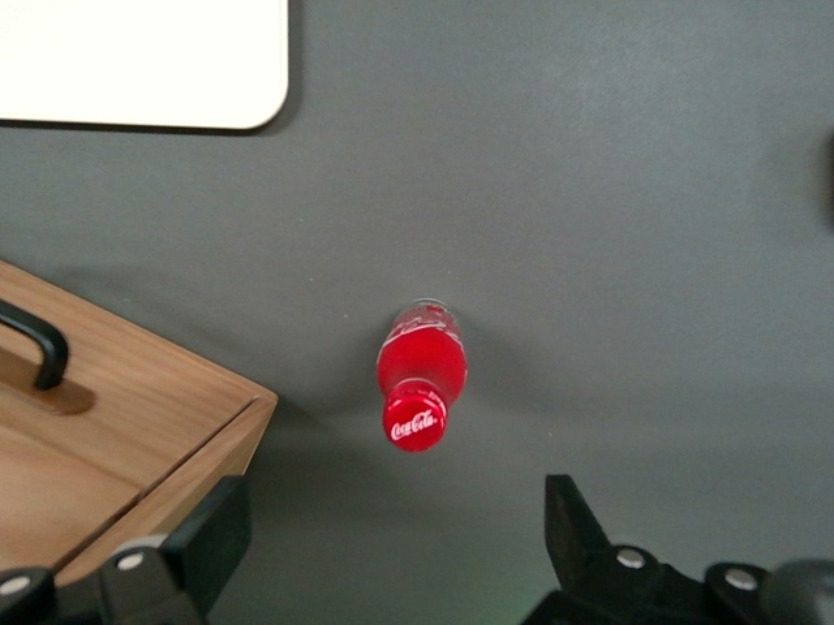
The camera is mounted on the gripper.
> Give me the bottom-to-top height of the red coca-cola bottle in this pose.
18.5 cm
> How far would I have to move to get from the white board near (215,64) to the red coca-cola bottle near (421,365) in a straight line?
27.4 cm
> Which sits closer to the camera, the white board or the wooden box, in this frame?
The wooden box
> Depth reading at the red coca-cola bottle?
25.4 cm
